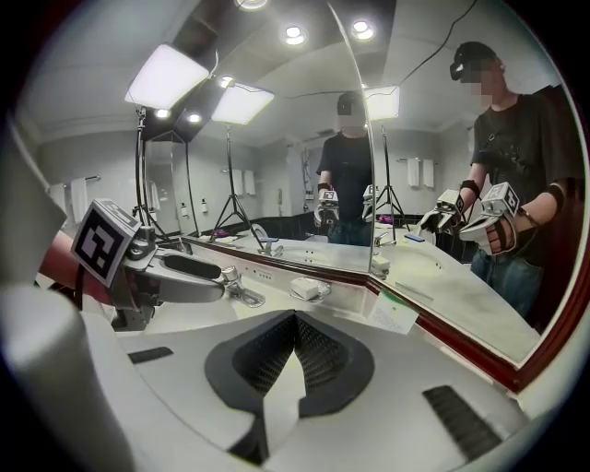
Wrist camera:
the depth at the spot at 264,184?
2157 millimetres
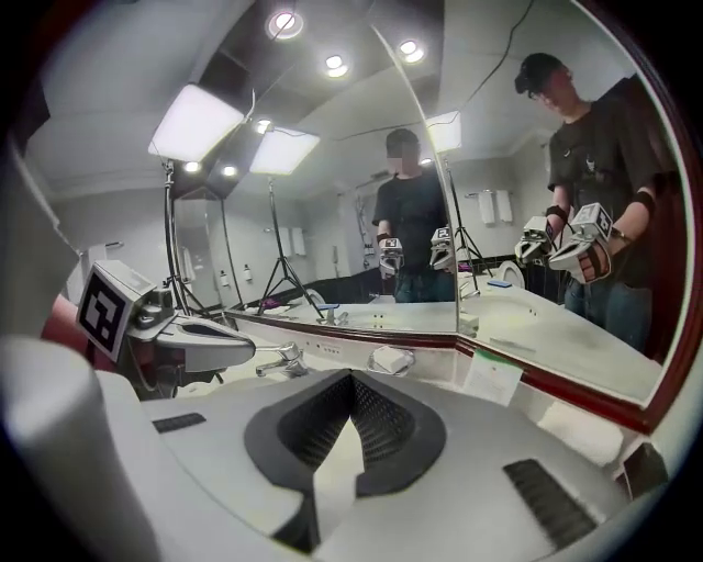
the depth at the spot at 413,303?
975 millimetres
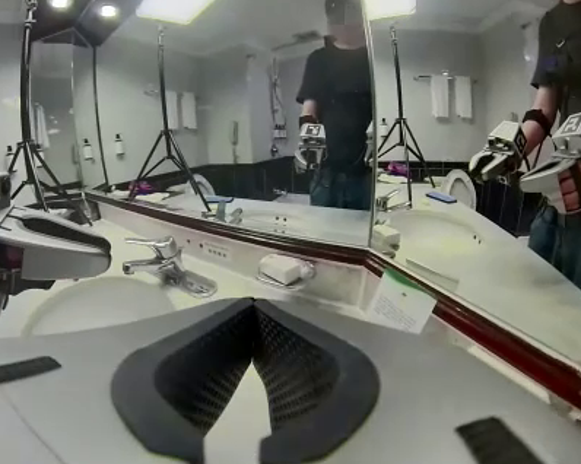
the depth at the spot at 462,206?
957 millimetres
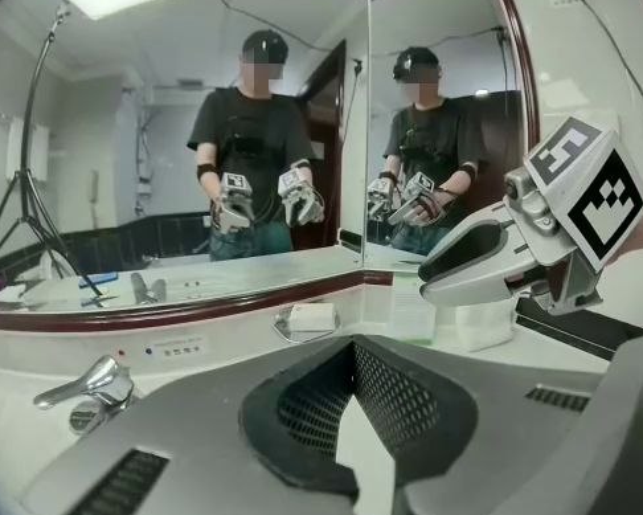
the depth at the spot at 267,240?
973 millimetres
